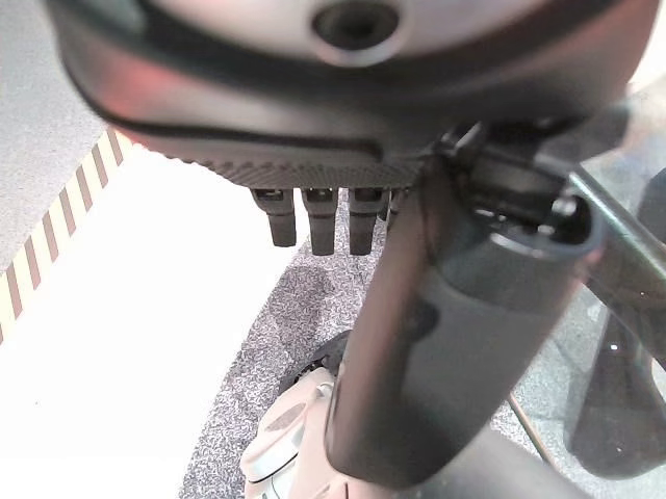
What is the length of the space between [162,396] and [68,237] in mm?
352

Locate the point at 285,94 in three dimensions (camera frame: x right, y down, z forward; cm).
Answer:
(-1.0, -2.6, 4.9)

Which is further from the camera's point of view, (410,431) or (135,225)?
(135,225)

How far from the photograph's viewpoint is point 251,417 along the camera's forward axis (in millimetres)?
546

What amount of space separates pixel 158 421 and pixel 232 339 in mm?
174

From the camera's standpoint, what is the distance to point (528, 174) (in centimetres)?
5.4

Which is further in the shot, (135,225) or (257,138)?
(135,225)

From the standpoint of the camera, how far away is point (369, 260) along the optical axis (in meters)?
0.629

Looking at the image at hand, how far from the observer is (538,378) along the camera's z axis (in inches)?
23.06

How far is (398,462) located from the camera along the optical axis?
3.23 inches

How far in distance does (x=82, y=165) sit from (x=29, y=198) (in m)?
0.113

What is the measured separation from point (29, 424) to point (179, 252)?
36.7cm

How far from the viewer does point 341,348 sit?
0.555 meters

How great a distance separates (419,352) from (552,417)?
0.675 meters

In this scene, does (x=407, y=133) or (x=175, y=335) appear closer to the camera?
(x=407, y=133)

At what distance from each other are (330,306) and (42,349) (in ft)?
1.667

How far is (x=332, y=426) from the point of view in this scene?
90 millimetres

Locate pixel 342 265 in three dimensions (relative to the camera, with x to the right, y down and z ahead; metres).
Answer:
(-0.010, 0.007, 0.621)

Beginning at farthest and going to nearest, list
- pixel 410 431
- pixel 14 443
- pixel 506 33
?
pixel 14 443, pixel 410 431, pixel 506 33

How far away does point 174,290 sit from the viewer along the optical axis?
583 millimetres

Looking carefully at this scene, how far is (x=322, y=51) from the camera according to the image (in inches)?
1.75

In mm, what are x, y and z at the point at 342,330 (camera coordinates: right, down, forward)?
(-10, 128, 592)

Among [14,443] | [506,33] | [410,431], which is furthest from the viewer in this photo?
[14,443]
